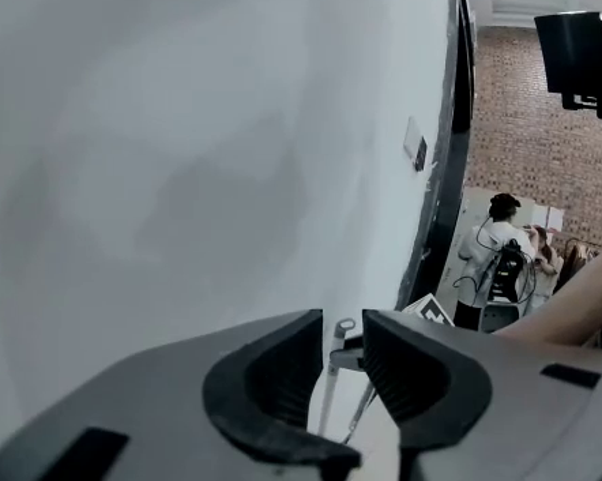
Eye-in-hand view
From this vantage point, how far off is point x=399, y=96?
about 328 mm

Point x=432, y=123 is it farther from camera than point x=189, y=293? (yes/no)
yes

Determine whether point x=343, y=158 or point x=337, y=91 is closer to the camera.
point x=337, y=91

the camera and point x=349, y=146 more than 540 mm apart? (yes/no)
no

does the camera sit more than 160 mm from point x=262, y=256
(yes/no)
yes

